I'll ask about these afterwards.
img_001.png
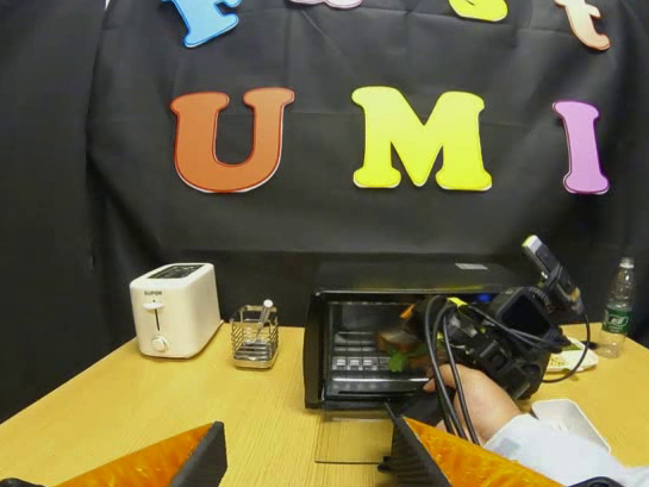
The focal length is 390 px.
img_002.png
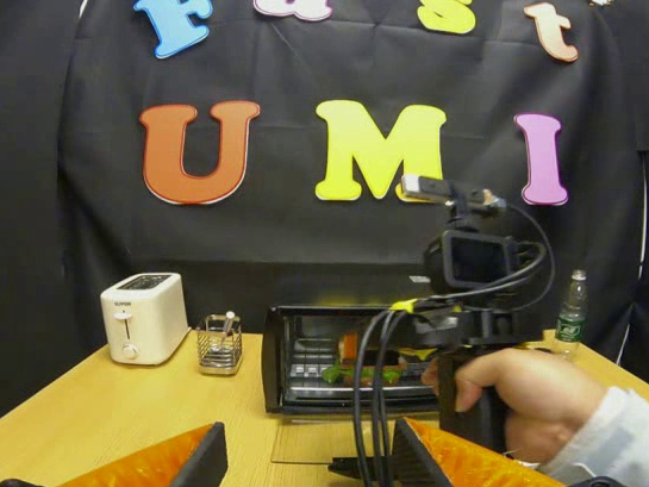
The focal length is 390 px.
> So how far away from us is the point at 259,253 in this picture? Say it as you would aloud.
Thirty-six inches.
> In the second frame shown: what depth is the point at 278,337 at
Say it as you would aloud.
Nineteen inches.
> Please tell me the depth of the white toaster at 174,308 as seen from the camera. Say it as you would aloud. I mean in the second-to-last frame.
Twenty-four inches.
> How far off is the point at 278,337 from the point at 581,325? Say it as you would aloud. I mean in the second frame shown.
Twenty-four inches.
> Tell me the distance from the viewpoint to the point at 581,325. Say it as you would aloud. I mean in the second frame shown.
Twenty-five inches.
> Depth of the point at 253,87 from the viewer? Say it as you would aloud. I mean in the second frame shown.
Thirty-five inches.
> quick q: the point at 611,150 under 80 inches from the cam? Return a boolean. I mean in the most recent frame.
True
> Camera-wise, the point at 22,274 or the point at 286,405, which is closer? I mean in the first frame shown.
The point at 286,405.
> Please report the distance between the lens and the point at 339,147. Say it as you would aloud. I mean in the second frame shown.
Thirty-six inches.
